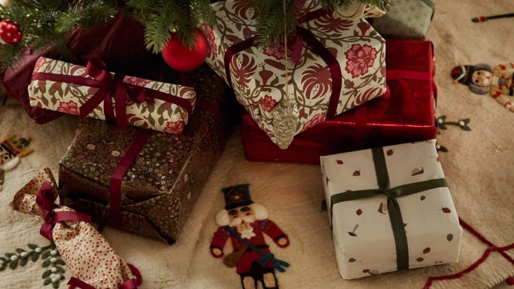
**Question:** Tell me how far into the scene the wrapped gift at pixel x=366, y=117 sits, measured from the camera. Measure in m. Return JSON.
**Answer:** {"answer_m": 1.64}

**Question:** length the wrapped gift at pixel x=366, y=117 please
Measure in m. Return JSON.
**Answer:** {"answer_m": 0.33}

